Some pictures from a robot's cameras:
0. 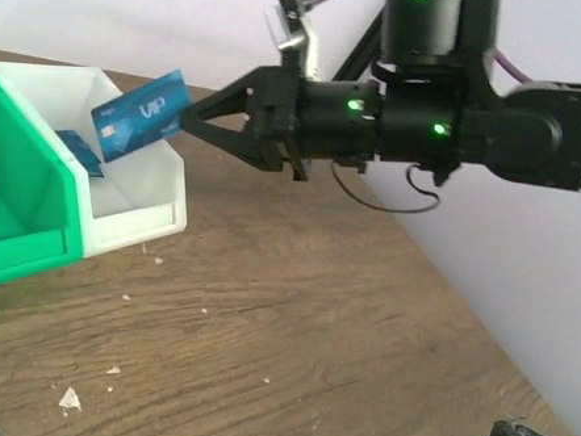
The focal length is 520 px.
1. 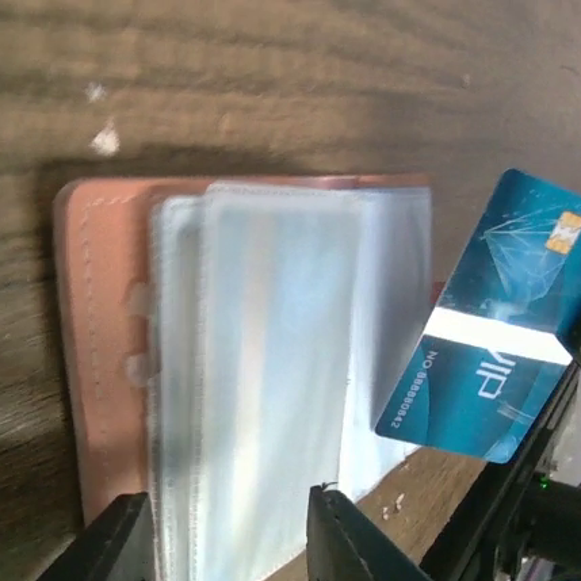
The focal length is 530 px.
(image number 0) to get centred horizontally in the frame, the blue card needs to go right.
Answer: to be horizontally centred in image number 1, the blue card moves left.
